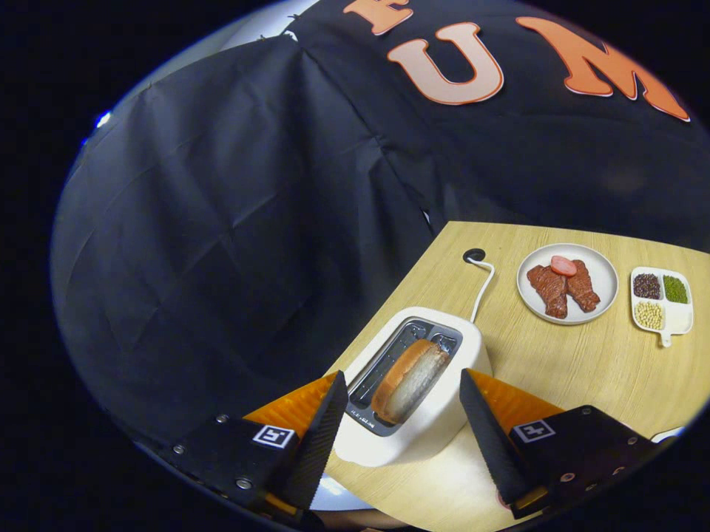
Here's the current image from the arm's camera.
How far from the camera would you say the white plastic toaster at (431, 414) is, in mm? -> Around 164 mm.
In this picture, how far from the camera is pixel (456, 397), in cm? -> Around 17.5 cm.
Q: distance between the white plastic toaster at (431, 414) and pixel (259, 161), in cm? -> Around 85.5 cm.
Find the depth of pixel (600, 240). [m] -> Around 0.333 m.
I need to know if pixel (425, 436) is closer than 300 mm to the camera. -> Yep.
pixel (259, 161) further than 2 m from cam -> Nope.
